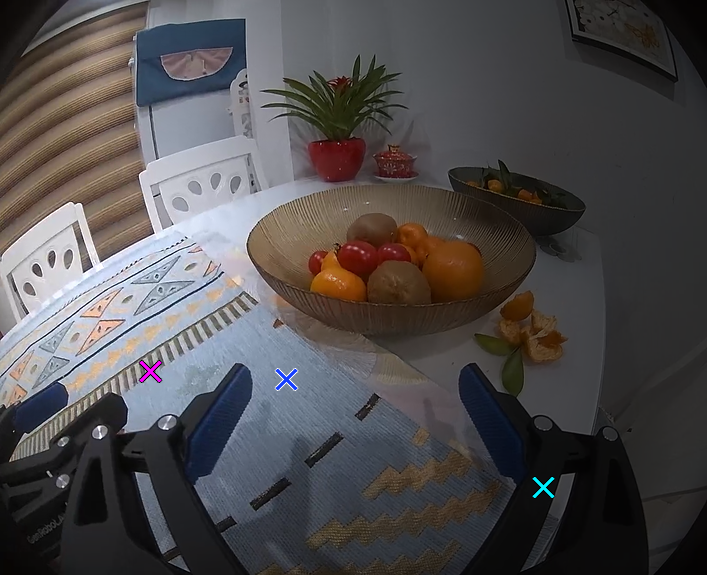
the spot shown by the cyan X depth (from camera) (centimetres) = 3.9
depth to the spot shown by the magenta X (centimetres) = 17.5
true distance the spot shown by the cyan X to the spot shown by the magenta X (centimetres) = 25.6
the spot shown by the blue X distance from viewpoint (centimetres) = 17.3
